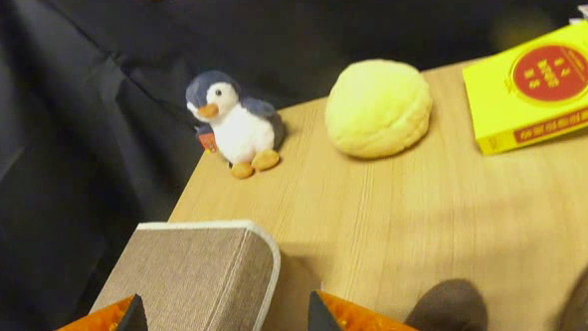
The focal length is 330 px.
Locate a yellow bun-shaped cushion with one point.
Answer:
(377, 107)

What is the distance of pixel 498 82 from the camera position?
1.367 feet

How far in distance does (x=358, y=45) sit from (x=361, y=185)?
35.9 centimetres

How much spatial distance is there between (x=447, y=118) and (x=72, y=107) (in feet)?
3.21

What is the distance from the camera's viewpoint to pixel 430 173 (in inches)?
17.35

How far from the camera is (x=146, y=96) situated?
94.2cm

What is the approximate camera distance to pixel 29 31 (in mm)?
683

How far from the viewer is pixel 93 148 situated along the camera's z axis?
87.9 centimetres

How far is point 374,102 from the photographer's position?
1.441 feet

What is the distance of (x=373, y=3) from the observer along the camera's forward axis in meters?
0.55

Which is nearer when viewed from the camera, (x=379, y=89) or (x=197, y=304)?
(x=197, y=304)

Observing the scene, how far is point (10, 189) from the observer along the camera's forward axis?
0.61 meters

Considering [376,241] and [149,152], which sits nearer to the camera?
[376,241]

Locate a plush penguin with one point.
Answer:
(234, 122)

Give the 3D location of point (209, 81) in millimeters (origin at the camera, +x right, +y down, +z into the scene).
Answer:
(-146, -174, 550)

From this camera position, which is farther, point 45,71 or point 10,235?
point 45,71

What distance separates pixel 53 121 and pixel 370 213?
0.90 metres

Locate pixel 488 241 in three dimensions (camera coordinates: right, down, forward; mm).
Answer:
(235, 98, 329)

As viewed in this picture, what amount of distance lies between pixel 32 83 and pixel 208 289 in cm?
91.7

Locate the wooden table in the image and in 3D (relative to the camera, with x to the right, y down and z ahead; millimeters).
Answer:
(474, 214), at (230, 67, 364)
